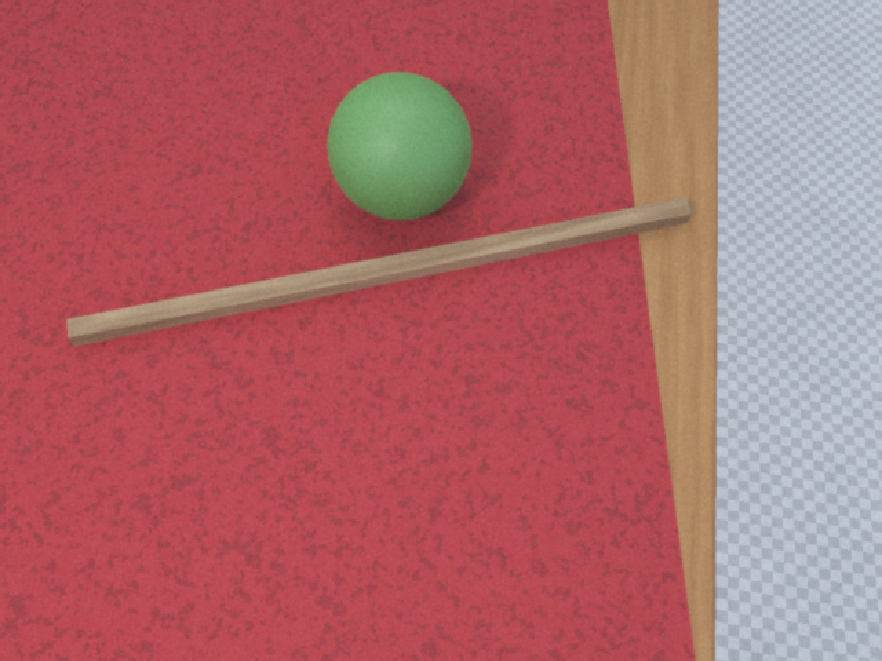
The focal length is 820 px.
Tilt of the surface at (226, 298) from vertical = 89°
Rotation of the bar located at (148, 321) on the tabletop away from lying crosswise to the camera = 13°
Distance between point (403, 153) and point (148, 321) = 13.7 centimetres
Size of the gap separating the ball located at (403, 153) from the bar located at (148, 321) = 1.5 centimetres
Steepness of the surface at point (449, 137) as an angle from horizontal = 50°
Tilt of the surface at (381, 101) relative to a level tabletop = 11°
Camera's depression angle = 64°
